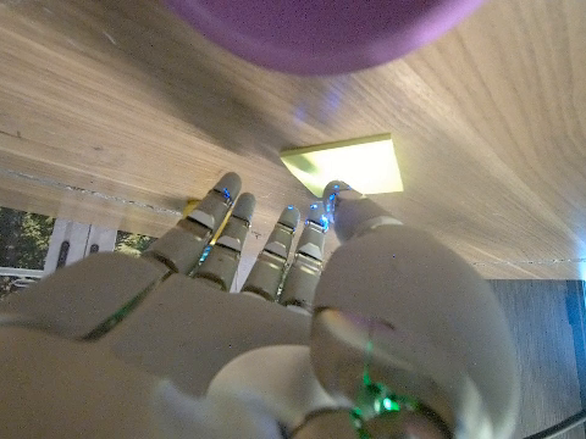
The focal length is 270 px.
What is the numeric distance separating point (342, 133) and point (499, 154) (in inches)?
3.96

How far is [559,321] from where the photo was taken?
1.438 meters

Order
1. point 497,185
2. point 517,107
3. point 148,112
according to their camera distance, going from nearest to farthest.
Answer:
point 517,107 < point 148,112 < point 497,185

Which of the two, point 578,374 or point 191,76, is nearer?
point 191,76

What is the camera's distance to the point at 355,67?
5.9 centimetres

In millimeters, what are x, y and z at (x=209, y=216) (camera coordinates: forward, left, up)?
(125, 38, 1)

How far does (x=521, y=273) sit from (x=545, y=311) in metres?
1.370

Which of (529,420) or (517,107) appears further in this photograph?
(529,420)

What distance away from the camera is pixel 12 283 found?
47.4 centimetres

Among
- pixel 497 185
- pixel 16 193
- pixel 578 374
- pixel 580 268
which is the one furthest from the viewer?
pixel 578 374

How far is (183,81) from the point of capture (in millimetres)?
142

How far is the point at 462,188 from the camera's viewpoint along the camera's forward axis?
0.727 feet

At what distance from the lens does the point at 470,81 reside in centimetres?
12.3

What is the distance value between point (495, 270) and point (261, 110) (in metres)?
0.603

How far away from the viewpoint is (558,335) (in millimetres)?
1428

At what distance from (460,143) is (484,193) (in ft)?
0.284

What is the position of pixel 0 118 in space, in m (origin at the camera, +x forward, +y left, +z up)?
(0.199, 0.208, 0.066)

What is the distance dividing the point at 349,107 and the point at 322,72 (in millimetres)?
93

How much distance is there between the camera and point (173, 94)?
15.2 cm

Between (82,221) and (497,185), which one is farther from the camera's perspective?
(82,221)

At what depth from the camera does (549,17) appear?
0.310 ft

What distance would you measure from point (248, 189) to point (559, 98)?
0.224 meters

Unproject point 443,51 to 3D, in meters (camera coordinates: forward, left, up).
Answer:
(0.111, -0.060, 0.062)
